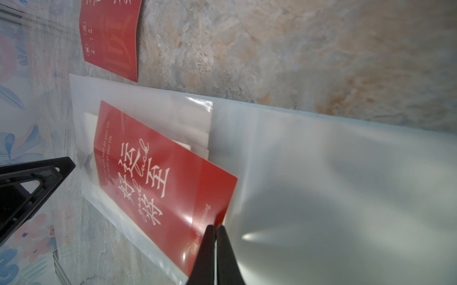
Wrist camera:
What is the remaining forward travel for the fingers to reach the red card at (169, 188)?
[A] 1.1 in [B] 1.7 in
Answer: A
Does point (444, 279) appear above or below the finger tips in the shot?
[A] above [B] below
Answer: B
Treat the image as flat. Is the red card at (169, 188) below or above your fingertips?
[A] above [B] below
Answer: A
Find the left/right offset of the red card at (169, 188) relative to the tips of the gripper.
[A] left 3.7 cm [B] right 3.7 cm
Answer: A
